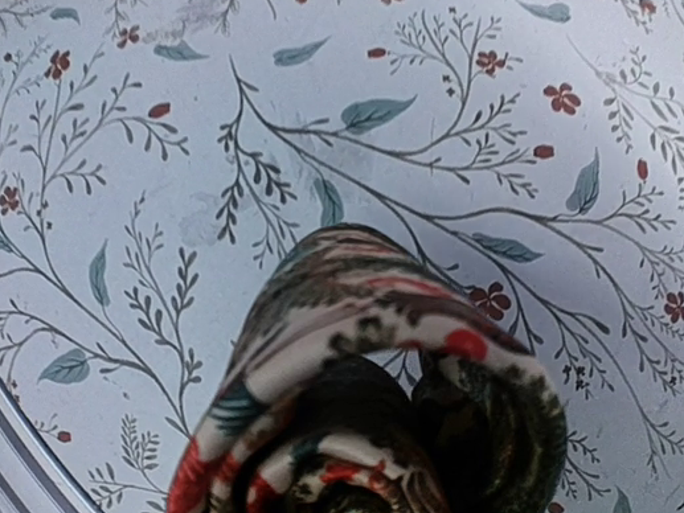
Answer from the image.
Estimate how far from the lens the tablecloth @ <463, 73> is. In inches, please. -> I'd estimate 7.0 in.
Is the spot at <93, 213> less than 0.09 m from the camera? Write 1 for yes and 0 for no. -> 0
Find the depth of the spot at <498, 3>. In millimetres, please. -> Looks like 182 mm.
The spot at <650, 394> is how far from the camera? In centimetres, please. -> That's 15.3 cm.
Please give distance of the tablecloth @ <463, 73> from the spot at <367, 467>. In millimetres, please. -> Best guess: 166 mm.
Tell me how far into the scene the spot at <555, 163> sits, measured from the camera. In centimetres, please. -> That's 16.9 cm.
